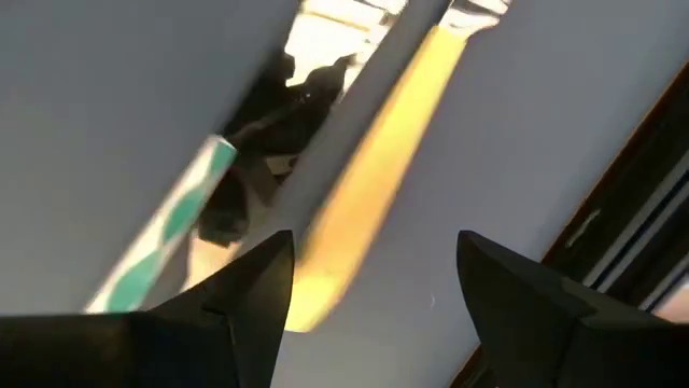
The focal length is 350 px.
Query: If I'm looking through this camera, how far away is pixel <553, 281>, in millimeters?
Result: Approximately 73 mm
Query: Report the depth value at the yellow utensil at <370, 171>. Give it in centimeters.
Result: Approximately 11.6 cm
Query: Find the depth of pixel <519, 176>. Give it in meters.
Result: Approximately 0.141 m
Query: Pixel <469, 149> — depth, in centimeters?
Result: Approximately 12.9 cm
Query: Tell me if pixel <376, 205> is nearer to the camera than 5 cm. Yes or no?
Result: No
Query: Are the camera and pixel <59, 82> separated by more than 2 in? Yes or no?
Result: Yes
